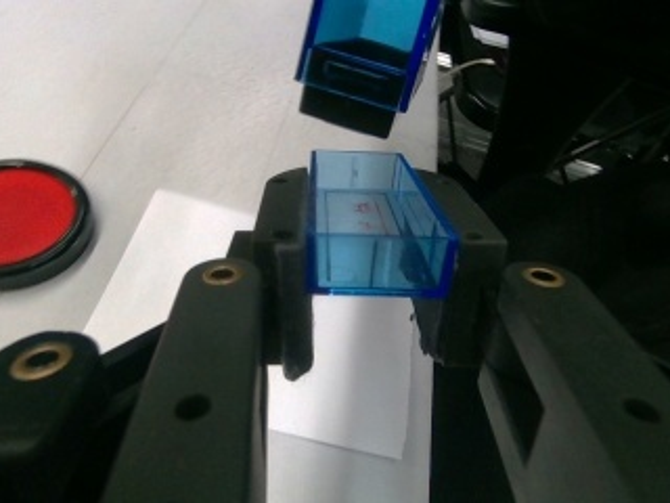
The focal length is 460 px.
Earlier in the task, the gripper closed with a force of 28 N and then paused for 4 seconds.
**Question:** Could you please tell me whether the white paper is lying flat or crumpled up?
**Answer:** The white paper is lying flat.

**Question:** Going by depth from the camera, is point column 428, row 405 the nearer one relative to the stamp at column 369, row 53?
**Answer:** no

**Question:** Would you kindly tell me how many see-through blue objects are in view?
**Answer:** Two objects

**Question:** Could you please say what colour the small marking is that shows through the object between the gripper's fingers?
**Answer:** The small marking is red.

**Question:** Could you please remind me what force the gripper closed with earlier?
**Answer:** The gripper closed with a force of 28 N.

**Question:** Need the closer of point column 495, row 99 and point column 78, row 271 to the camera.
**Answer:** point column 78, row 271

**Question:** Depth estimate for point column 583, row 332, please.
**Answer:** 65 mm

**Question:** Please report the distance between the lens and the paper sheet at column 344, row 367.
**Answer:** 213 mm

